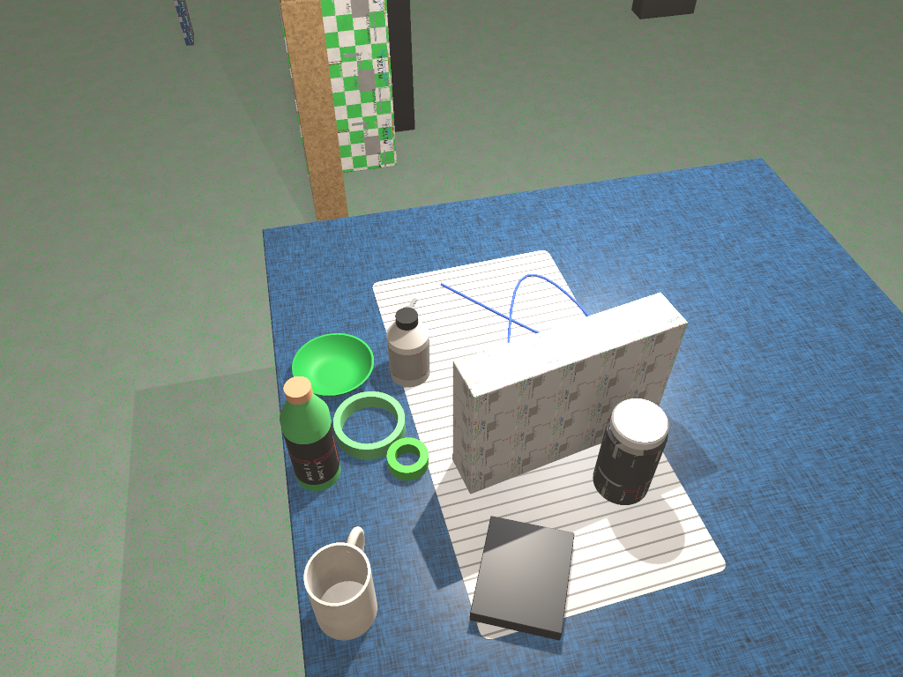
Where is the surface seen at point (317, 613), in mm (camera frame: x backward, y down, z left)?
(-758, 285, 140)

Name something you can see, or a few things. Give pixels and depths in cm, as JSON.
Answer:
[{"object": "bottle", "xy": [408, 349], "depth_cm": 96.6}, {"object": "bowl", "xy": [334, 363], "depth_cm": 105.0}]

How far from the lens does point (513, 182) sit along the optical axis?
281.4 cm

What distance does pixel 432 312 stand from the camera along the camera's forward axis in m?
1.124

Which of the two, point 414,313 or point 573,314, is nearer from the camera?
point 414,313

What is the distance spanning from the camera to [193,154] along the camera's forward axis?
293.9 cm

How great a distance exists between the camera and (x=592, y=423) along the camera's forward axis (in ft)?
2.993

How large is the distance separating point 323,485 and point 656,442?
405mm

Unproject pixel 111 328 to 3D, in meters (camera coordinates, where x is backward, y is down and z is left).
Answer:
(-2.296, -0.032, 1.068)

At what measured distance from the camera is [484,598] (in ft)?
2.626

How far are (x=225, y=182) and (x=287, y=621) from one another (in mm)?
1756

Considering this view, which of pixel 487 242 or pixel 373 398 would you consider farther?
pixel 487 242

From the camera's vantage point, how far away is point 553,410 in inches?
33.47

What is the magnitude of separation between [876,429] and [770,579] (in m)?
0.291

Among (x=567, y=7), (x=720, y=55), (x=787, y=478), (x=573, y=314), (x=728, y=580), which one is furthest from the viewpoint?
(x=567, y=7)

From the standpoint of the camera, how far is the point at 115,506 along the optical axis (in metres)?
1.876

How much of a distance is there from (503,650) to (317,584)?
0.698 ft

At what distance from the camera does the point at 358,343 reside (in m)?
1.048
